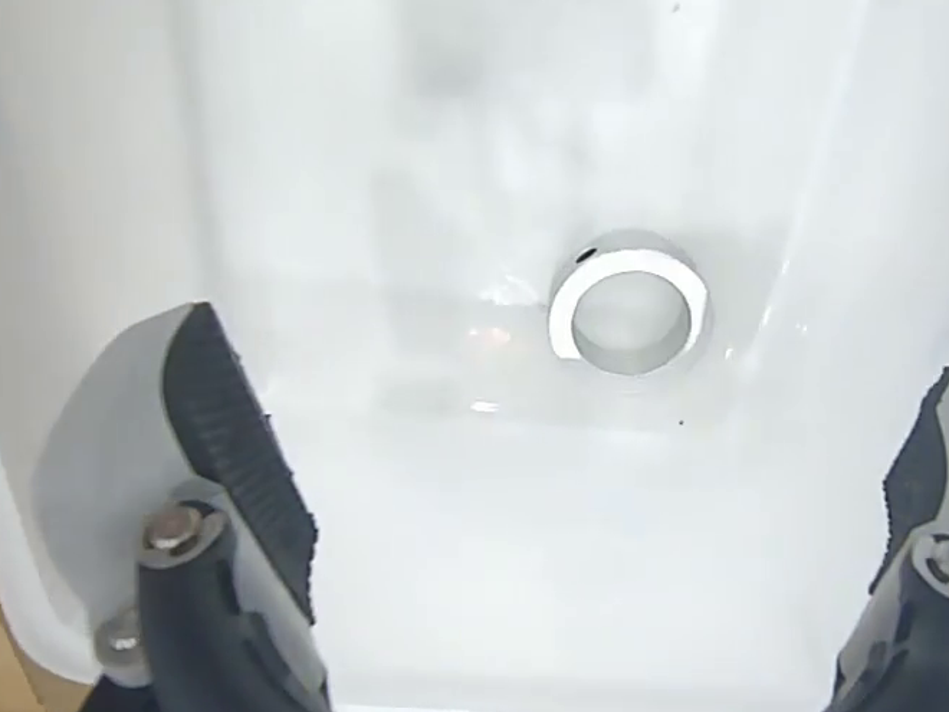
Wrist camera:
| the silver flanged hub located at (629, 309) grip opening | 46 mm |
| camera depth of the silver flanged hub located at (629, 309) | 209 mm |
